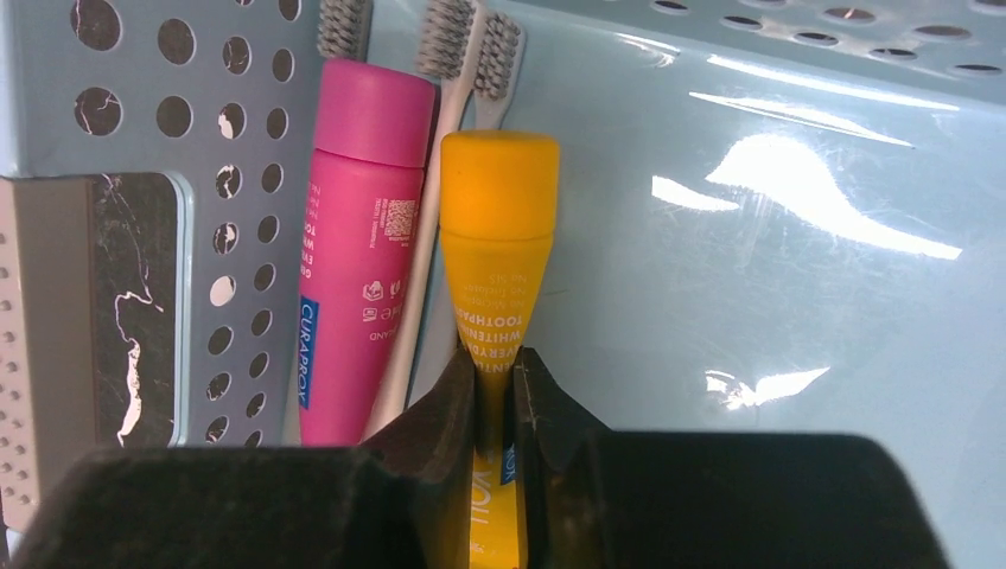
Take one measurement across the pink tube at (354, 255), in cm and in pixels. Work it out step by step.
Actual size ≈ 2.8 cm
Edge pixels: (303, 249), (410, 263)
Size in the image = √((410 - 303)² + (263 - 249)²) = 108 px
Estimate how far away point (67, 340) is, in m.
0.097
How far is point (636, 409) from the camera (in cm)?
15.4
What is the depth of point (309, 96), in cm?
13.7
